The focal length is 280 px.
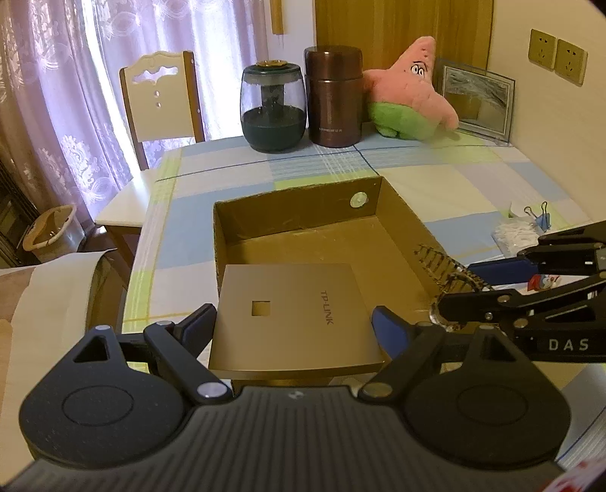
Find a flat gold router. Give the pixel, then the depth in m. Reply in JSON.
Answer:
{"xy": [295, 314], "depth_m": 0.151}

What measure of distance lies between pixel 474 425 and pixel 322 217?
0.326 meters

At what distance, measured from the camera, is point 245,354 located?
12.8cm

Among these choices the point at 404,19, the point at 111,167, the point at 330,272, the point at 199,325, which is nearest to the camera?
the point at 199,325

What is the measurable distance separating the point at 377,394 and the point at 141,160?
144.9 cm

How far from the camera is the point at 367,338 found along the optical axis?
0.449 feet

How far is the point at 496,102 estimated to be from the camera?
502 millimetres

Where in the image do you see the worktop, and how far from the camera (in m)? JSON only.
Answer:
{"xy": [474, 182], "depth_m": 0.434}

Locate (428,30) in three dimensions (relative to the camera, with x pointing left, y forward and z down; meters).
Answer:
(-0.307, 0.463, -0.484)

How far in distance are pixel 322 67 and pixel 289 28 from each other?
0.345 meters

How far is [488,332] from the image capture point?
3.02 inches

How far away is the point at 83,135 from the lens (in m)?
1.118

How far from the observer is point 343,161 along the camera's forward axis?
0.491m

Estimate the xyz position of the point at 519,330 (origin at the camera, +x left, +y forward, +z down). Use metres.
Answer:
(-0.099, 0.090, 0.040)

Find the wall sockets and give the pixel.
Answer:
[557, 61]

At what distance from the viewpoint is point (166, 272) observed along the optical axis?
1.056ft

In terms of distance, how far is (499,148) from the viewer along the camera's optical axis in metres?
0.531

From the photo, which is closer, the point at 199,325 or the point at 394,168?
the point at 199,325

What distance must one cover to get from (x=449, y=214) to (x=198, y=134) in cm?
100.6

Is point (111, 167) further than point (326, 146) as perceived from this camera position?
Yes

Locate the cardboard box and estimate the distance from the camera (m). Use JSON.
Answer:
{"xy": [295, 223], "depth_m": 0.355}
